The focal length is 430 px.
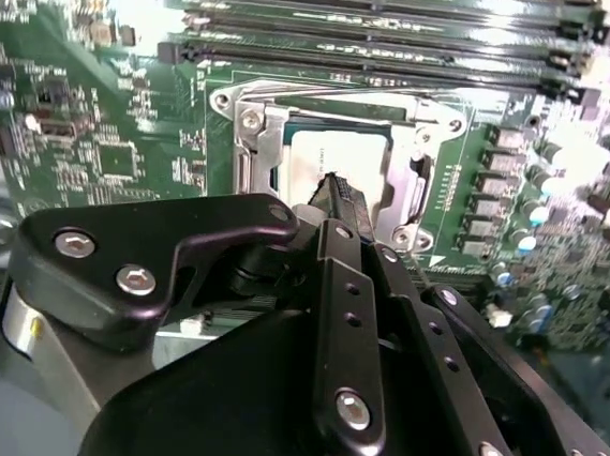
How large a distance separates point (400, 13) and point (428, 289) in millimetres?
99

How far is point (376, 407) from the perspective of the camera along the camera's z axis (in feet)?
0.220

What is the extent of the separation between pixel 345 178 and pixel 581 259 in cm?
13.0

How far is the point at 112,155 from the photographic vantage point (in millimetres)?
183

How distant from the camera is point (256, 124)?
0.553ft

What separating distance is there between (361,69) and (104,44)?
98 mm

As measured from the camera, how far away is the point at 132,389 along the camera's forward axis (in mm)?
61

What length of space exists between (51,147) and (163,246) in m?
0.132

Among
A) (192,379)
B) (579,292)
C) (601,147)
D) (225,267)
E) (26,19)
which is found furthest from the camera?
(579,292)

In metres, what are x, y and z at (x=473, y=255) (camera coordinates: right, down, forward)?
(0.082, 0.013, 0.206)

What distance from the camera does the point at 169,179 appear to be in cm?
18.8

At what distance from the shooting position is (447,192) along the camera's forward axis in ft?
0.620

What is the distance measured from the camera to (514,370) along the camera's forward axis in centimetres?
10.1

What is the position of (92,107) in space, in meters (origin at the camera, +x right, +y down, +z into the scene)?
(-0.087, -0.049, 0.173)

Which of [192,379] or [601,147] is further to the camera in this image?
[601,147]

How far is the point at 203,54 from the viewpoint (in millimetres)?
157

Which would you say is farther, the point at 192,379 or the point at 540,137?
the point at 540,137

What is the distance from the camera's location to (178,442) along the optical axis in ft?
0.185

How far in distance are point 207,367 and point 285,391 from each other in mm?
14

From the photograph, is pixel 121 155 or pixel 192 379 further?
pixel 121 155

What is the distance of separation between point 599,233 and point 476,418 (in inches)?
6.65

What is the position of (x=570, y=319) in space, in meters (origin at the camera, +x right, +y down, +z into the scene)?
(0.143, 0.049, 0.225)

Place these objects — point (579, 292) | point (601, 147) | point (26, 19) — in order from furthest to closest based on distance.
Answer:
1. point (579, 292)
2. point (601, 147)
3. point (26, 19)
